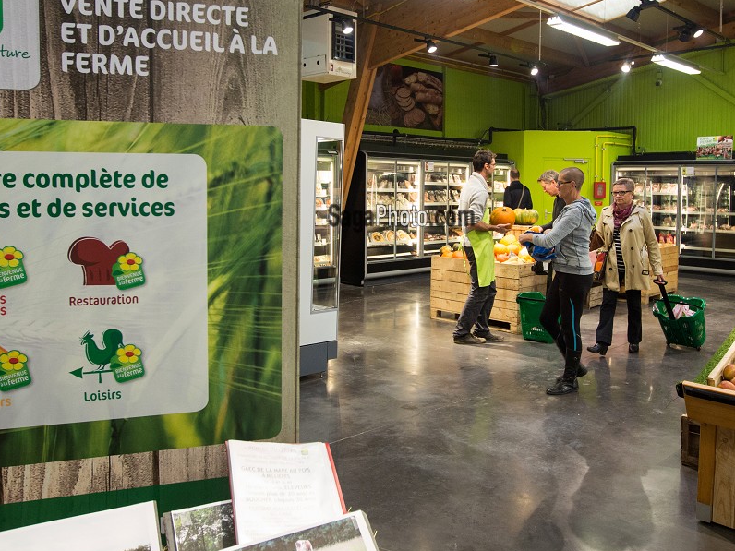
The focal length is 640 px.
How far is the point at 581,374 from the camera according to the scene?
5.27 m

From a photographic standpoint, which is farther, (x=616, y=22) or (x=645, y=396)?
(x=616, y=22)

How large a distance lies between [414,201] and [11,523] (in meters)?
10.7

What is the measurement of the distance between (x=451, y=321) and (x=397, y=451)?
3.94 meters

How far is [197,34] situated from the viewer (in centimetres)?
131

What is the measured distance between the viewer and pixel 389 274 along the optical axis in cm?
1141

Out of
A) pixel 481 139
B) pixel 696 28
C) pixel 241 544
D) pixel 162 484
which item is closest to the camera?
pixel 241 544

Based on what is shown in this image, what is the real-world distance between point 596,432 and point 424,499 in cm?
151

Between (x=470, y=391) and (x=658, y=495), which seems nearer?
(x=658, y=495)

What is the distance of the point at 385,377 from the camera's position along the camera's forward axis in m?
5.53

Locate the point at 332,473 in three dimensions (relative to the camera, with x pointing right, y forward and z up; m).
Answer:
(-0.07, 1.39, -0.41)

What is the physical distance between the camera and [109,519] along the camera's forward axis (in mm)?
1254

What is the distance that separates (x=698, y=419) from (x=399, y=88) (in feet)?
35.0

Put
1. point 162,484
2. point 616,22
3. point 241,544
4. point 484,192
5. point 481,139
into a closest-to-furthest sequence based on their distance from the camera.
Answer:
point 241,544 → point 162,484 → point 484,192 → point 616,22 → point 481,139

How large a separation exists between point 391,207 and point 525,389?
21.9 ft

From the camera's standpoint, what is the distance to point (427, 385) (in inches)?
208

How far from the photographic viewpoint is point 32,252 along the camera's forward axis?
4.21ft

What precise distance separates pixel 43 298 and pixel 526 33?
13.3m

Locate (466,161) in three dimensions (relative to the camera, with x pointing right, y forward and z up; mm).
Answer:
(2011, 12578, 2324)

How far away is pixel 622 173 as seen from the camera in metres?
13.0

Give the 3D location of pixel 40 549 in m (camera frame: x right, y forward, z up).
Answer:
(-0.57, 1.20, -0.47)

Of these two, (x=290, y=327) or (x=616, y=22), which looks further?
(x=616, y=22)

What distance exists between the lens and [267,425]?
4.90ft
